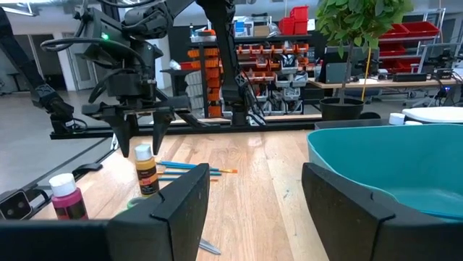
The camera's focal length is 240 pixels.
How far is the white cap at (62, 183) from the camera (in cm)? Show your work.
Physical span: about 2.5 cm
Edge pixels: (59, 175), (66, 195)
Span in the image = sqrt((66 - 59)^2 + (195 - 175)^2) = 21 px
Distance = focal length * physical span / span in the image = 240 * 2.5 / 21 = 28.6 cm
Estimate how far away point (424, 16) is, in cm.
422.5
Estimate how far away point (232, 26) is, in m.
0.64
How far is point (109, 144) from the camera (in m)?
0.66
